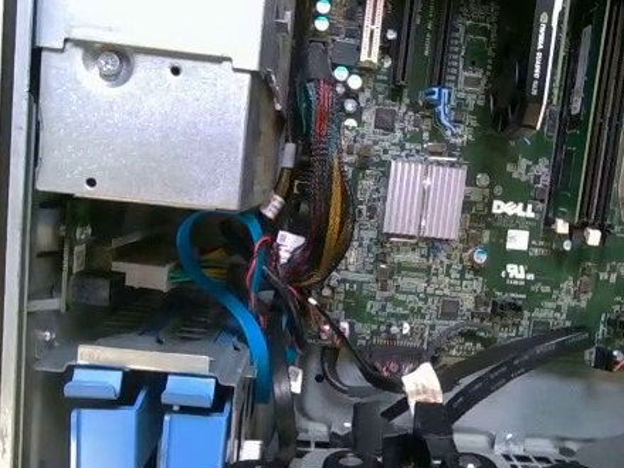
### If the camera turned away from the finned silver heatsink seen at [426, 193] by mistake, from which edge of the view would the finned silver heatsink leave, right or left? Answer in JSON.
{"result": "right"}

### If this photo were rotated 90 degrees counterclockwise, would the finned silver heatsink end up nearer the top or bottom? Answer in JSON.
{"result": "top"}

